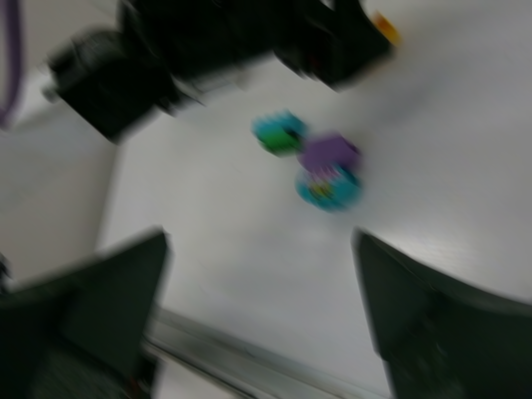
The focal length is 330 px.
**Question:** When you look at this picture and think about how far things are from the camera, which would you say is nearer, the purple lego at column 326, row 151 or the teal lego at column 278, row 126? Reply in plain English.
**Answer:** Pretty sure it's the purple lego.

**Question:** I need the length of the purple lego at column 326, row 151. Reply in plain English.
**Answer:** Roughly 6.9 cm at its longest.

